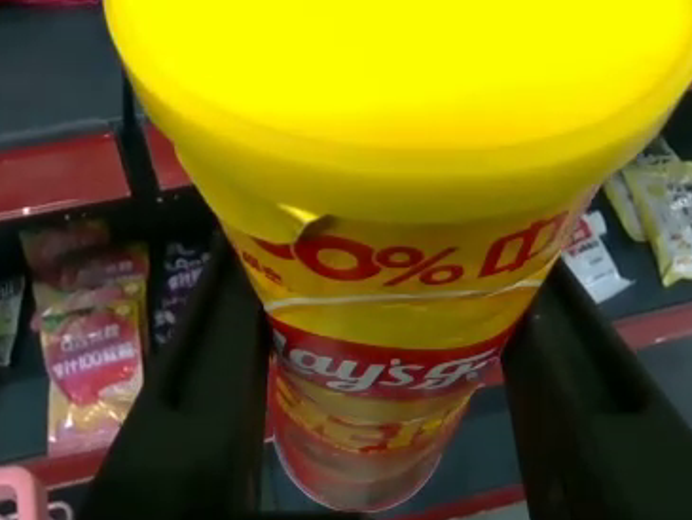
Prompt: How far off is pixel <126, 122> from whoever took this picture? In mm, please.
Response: 361 mm

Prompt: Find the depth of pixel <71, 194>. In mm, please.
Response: 367 mm

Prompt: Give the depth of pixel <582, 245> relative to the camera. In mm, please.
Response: 767 mm

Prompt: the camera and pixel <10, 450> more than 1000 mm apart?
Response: no

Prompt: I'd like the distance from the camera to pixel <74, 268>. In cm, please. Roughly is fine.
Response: 80 cm

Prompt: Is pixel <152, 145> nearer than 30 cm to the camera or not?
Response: no

